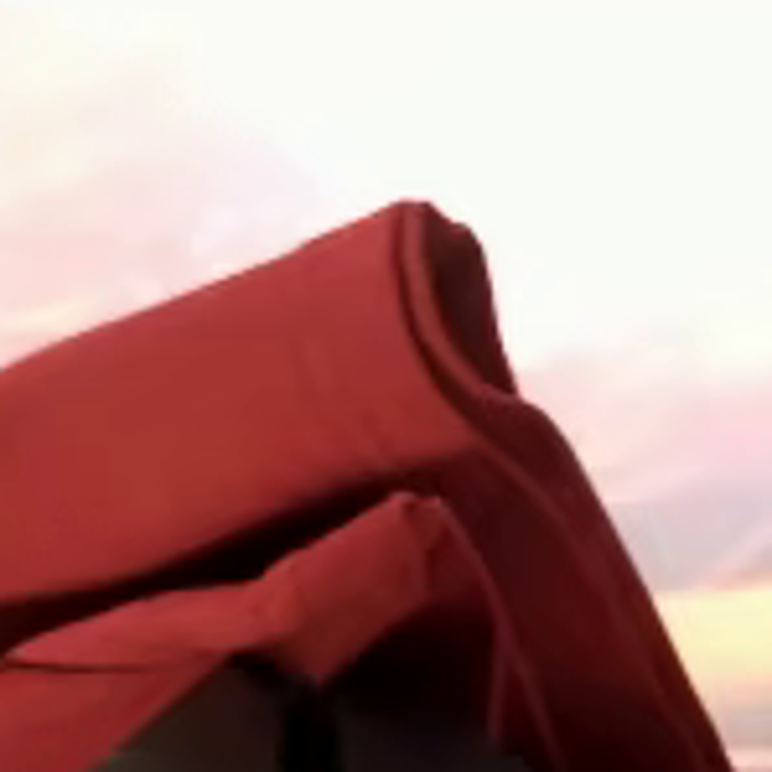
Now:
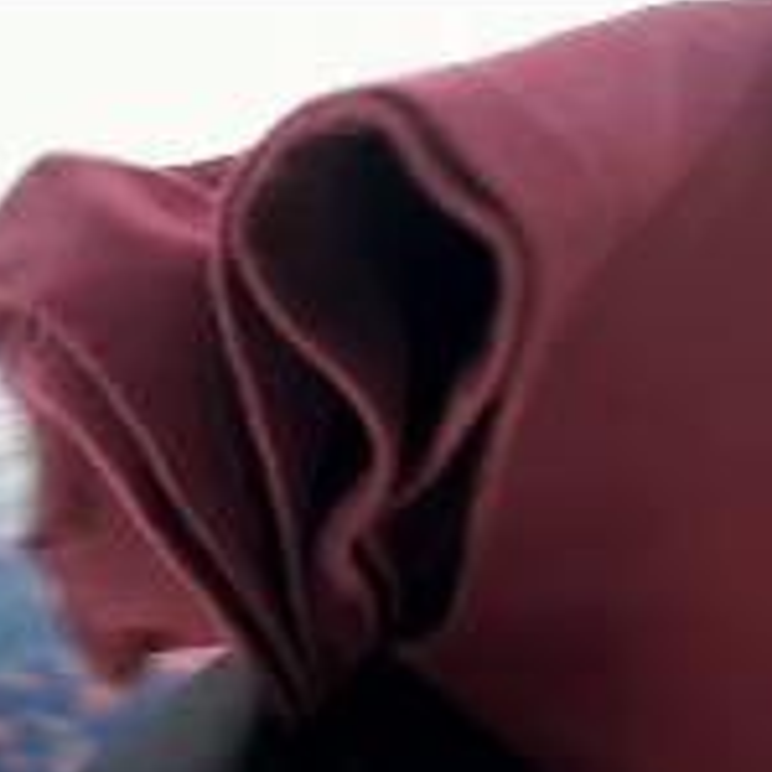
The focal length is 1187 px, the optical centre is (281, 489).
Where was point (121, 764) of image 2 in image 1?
on the gripper
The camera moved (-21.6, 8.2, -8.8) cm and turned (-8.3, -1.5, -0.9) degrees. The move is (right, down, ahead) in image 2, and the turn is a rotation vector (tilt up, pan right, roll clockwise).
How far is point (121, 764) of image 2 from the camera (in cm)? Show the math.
In image 1: it moves with the camera, so can't triangulate
Depth by eye ≈ 13.9 cm
